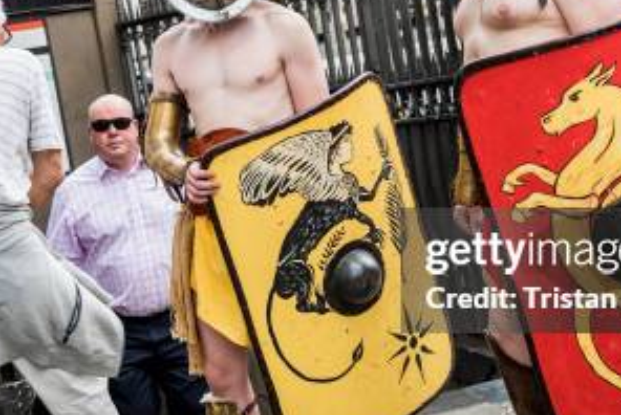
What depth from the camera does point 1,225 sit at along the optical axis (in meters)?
3.85

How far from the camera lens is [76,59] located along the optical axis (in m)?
7.67

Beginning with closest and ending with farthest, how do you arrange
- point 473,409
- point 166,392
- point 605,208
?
point 605,208 < point 473,409 < point 166,392

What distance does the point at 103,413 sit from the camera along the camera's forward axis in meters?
4.18

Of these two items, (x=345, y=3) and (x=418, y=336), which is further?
(x=345, y=3)

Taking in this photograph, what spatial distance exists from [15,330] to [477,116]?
1.65 meters

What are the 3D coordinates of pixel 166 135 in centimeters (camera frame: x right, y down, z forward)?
(-44, -22, 393)

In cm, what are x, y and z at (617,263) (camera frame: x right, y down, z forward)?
(69, 12, 293)

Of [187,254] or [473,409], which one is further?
[473,409]

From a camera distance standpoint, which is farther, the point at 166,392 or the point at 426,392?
the point at 166,392

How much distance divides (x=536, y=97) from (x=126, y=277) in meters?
3.08

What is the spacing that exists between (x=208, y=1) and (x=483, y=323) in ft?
4.12

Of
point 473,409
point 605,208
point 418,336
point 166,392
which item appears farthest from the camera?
point 166,392

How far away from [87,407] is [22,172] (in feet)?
2.59

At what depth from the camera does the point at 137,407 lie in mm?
5699

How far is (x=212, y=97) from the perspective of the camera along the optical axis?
381 cm

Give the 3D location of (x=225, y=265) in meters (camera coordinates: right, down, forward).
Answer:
(-0.23, 0.16, 3.60)

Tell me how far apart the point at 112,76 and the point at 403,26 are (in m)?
2.50

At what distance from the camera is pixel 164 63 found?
3943mm

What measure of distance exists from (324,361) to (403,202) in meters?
0.49

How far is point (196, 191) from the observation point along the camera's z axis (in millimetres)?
3475

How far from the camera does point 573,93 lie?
2.91 m

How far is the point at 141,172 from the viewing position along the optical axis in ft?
18.9
